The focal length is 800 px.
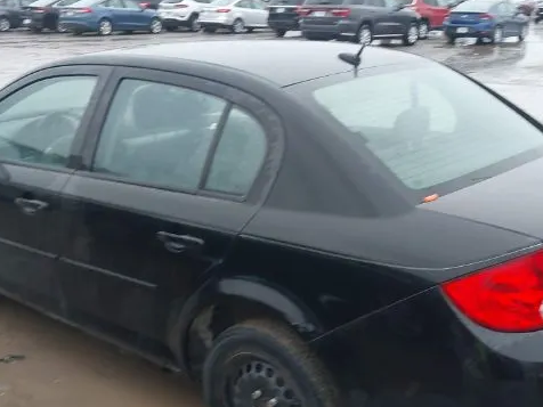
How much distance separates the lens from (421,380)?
2.64m

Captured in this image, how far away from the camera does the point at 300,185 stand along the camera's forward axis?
297cm

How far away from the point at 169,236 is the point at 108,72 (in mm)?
985

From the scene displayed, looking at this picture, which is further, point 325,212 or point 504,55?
point 504,55

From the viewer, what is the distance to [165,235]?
3.29 meters

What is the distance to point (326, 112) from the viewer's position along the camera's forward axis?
3.16 meters

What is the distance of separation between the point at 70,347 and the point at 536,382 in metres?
2.69

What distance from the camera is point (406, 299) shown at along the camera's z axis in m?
2.61

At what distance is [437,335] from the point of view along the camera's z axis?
2579mm

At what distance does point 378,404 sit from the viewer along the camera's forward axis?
2.76m

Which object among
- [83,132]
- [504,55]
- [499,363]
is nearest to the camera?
[499,363]

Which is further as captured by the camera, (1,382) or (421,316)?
(1,382)

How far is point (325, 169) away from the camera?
9.65 ft

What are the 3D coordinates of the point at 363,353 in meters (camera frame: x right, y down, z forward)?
(0.32, 0.52, 2.74)

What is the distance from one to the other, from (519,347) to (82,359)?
2.49 meters

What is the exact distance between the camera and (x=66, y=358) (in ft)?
13.9

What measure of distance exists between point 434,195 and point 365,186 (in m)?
0.26

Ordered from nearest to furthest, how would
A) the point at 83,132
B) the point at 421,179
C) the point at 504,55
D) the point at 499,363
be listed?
the point at 499,363 < the point at 421,179 < the point at 83,132 < the point at 504,55

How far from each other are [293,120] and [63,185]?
129 cm

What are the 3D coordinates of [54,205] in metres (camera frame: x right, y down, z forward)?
(-1.03, 0.01, 3.79)

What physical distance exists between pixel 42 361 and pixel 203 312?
1397mm

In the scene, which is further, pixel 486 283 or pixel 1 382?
pixel 1 382

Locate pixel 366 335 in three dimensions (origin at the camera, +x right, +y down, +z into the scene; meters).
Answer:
(0.33, 0.45, 2.71)
